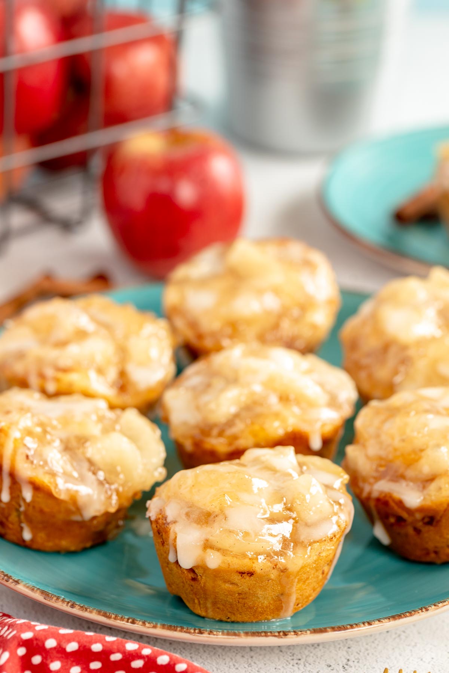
Input: Depth-wise, which is further back, the red apple at (172, 196) or the spot at pixel (376, 510)?
Output: the red apple at (172, 196)
Input: Depth-wise, which is further back, the spot at pixel (189, 389) or the cinnamon stick at (419, 205)?
Output: the cinnamon stick at (419, 205)
Input: Any idea how far the cinnamon stick at (419, 205) is from the red apple at (172, 196), in m?
Output: 0.142 m
Input: At what distance from the camera does the glazed muffin at (251, 534) appear, in m?
Output: 0.467 m
Input: Depth estimate for the spot at pixel (376, 533), please. Give it in m.
Output: 0.509 m
Input: If I'm looking through this camera, how far away is the spot at pixel (58, 472), in m?
Output: 0.497 m
Input: Judging from the image, how far is the spot at pixel (376, 533) from the glazed muffin at (251, 534), in m?
Output: 0.064 m
